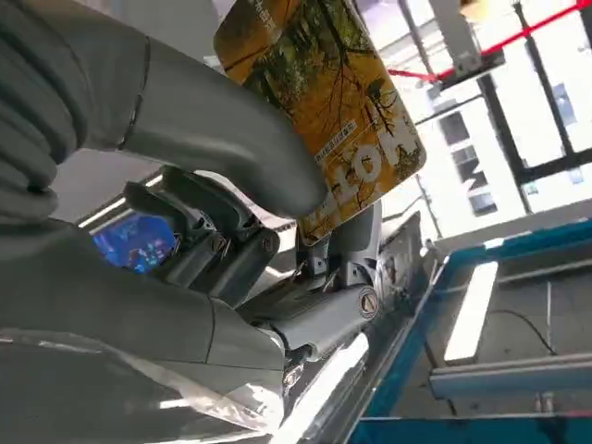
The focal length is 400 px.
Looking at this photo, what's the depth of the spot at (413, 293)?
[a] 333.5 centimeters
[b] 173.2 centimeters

[a] 333.5 centimeters

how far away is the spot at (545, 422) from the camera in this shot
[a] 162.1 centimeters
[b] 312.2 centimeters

[a] 162.1 centimeters

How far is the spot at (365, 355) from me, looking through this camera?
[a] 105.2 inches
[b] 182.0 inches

[a] 105.2 inches

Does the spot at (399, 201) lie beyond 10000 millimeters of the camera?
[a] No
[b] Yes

[a] No

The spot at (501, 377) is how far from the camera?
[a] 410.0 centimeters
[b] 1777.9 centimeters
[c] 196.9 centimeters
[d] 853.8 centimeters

[c] 196.9 centimeters

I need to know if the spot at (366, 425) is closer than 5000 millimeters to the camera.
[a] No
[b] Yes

[b] Yes

